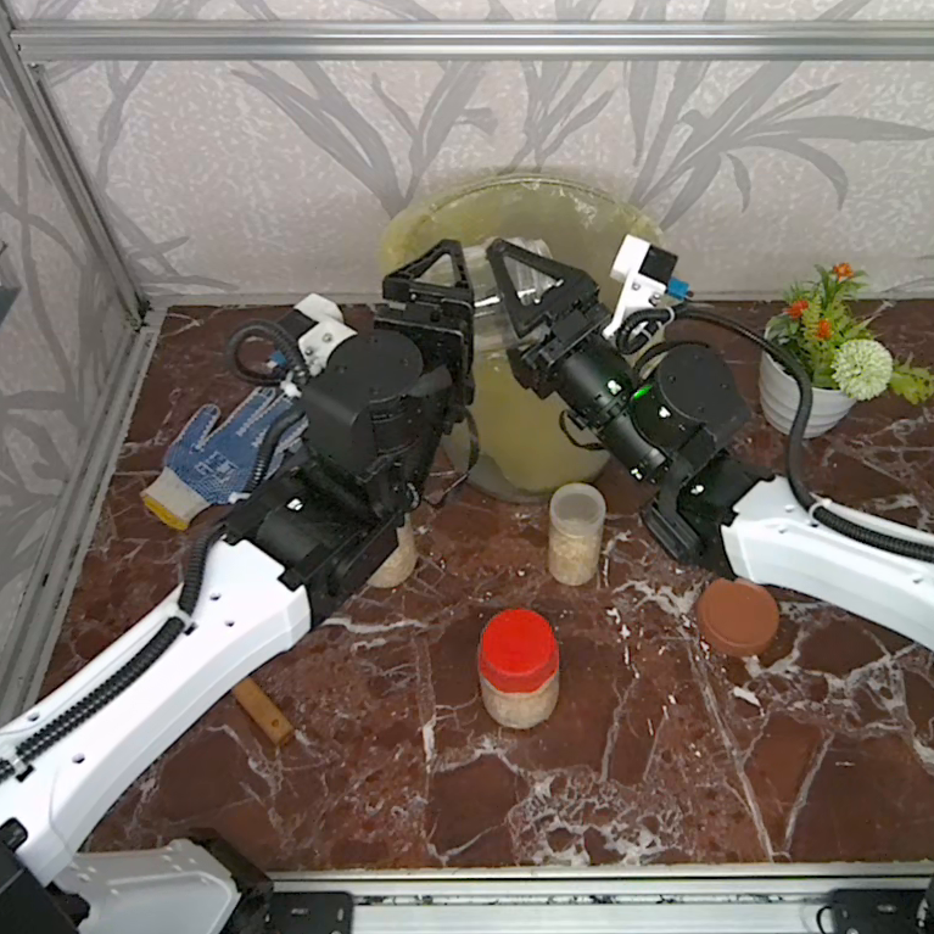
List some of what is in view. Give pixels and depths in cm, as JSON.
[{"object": "red-lidded oatmeal jar", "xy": [518, 654], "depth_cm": 78.0}, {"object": "small open oatmeal jar", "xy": [576, 527], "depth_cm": 91.6}]
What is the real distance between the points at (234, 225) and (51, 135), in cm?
23.4
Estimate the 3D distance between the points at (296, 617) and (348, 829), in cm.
40.4
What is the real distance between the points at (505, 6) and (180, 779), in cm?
83.8
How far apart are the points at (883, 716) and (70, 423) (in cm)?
99.3
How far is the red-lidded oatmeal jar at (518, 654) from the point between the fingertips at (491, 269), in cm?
33.4
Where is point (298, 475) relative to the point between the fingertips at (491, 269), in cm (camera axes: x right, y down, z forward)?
-11.9, 15.0, -13.5
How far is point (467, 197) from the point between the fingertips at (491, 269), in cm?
26.0
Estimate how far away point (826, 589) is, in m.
0.57
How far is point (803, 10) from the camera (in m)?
0.96
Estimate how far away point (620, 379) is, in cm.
66.7
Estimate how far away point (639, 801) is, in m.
0.82
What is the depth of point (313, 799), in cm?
83.2
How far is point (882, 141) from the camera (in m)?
1.09
